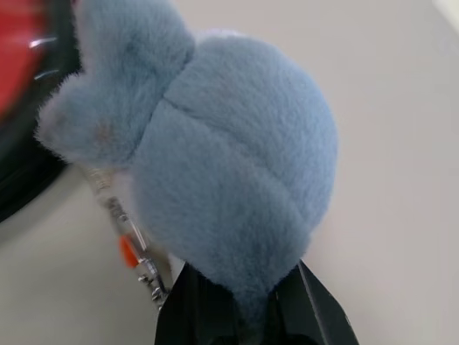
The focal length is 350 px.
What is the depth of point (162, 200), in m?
0.065
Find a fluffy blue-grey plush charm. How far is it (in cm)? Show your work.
Pixel: (219, 127)
Edges: (75, 21), (311, 229)
Span in pixels = sqrt((311 - 75)^2 + (229 - 21)^2) = 315 px
Actual span ≈ 6.2 cm
Distance from the camera = focal length * actual span / span in pixels = 350 * 6.2 / 315 = 6.9 cm
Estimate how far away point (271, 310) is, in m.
0.066
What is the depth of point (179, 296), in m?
0.068
